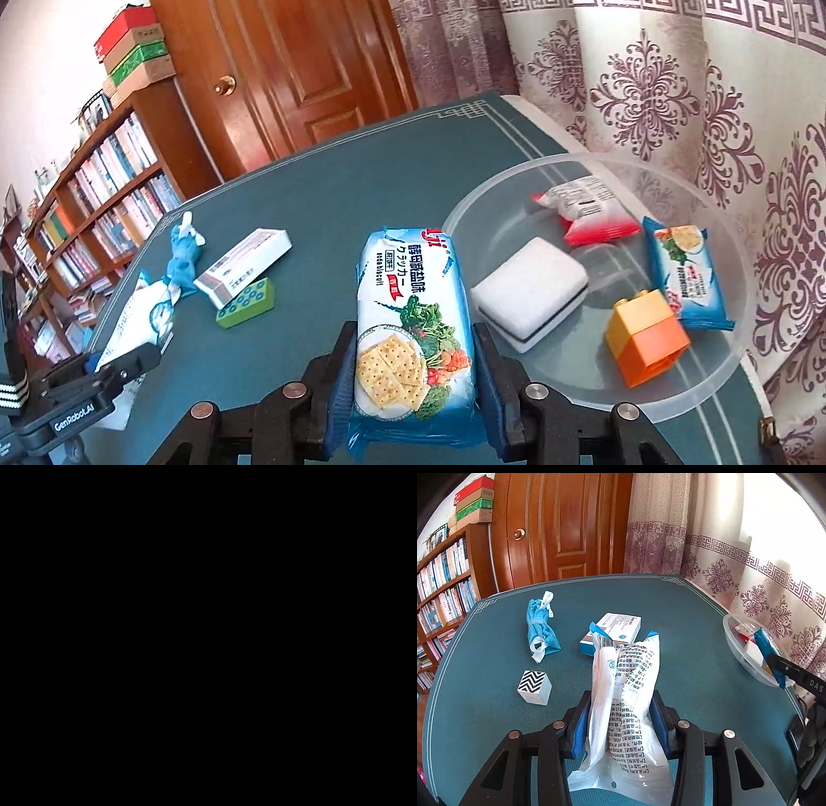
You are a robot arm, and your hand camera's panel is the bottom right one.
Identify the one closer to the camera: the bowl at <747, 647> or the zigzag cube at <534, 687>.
The closer one is the zigzag cube.
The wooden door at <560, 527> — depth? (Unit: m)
Close to 0.630 meters.
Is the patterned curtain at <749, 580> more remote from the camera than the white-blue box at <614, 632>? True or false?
true
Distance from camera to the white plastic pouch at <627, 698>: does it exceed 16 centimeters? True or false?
false
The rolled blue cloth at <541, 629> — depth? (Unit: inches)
It's roughly 8.3 inches from the lens.
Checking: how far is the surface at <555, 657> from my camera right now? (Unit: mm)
Roughly 224 millimeters from the viewpoint.
